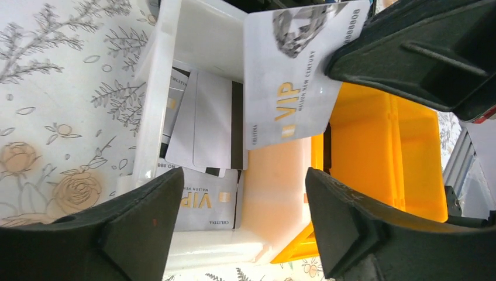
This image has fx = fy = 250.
With respect to the fingertips, the card at (219, 152) shows up on the left side of the frame.
Considering only the image's vertical axis, the way the card at (219, 152) lies from the white bin at (197, 36) is down.
Horizontal side of the white bin at (197, 36) where the fingertips appear: right
